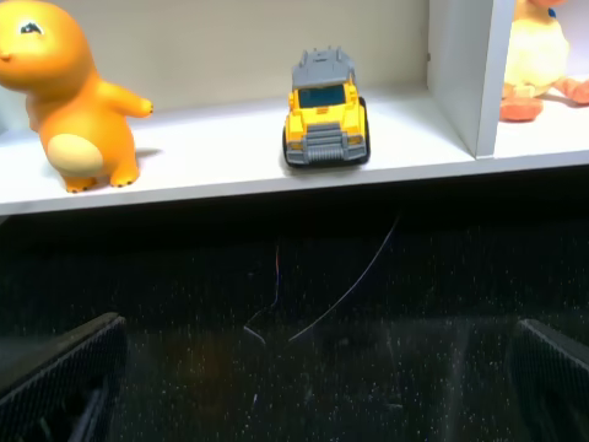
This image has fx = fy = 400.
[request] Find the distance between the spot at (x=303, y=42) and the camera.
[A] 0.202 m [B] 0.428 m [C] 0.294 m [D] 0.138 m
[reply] B
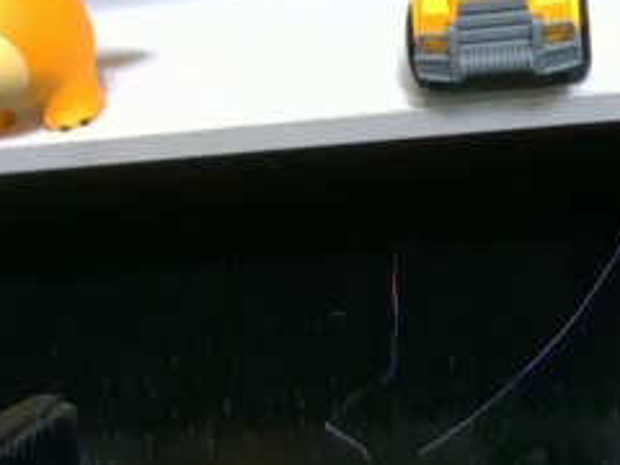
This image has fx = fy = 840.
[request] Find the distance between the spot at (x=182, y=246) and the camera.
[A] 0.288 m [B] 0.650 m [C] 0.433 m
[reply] C
